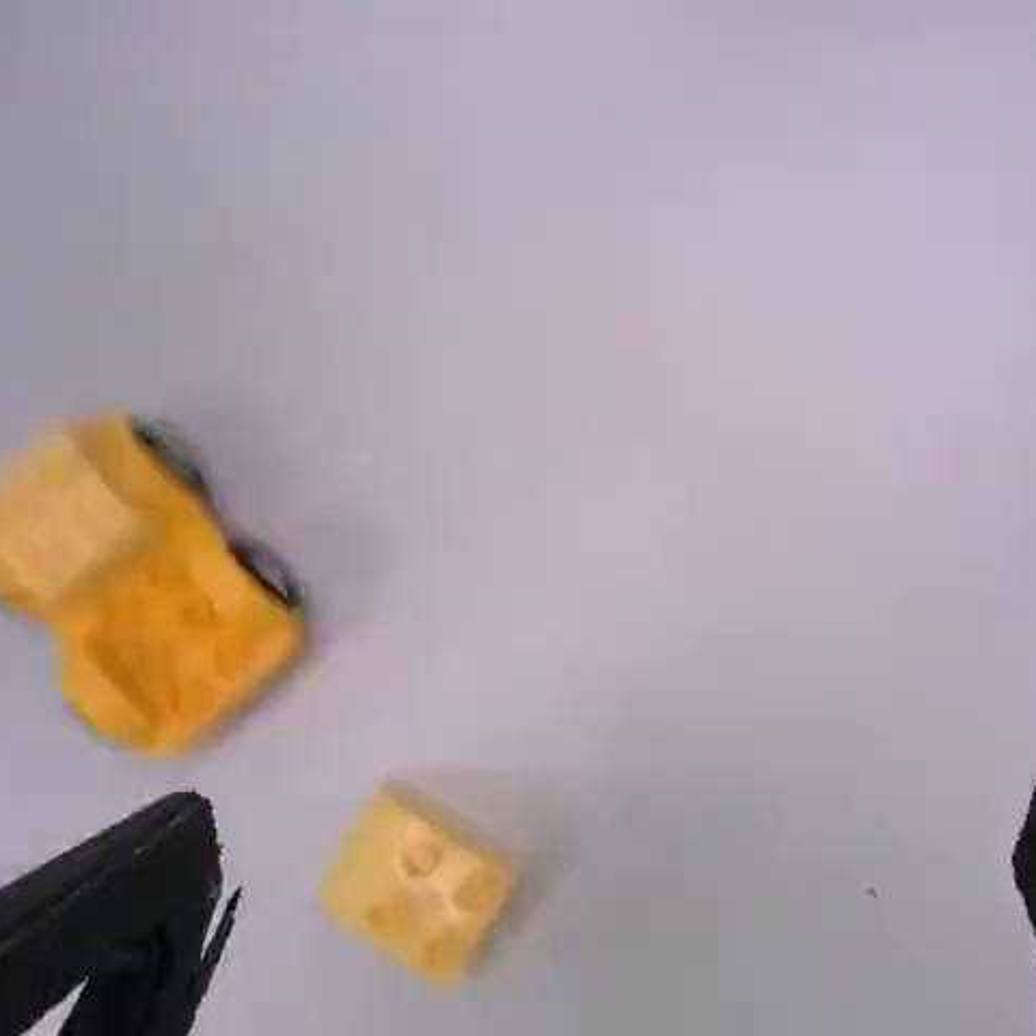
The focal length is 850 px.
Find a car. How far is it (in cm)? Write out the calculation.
Position in the image: (165, 616)
Edges: (24, 449), (236, 716)
Size in the image = √((236 - 24)² + (716 - 449)²) = 341 px
Real size ≈ 9.1 cm
Depth = focal length · real size / size in the image = 850 · 9.1 / 341 = 22.7 cm
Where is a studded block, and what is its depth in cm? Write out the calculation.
Position in the image: (417, 881)
Edges: (345, 833), (494, 932)
Size in the image = √((494 - 345)² + (932 - 833)²) = 179 px
Real size ≈ 4.7 cm
Depth = focal length · real size / size in the image = 850 · 4.7 / 179 = 22.3 cm
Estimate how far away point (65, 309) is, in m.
0.275
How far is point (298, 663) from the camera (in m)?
0.249
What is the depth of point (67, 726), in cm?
24.5
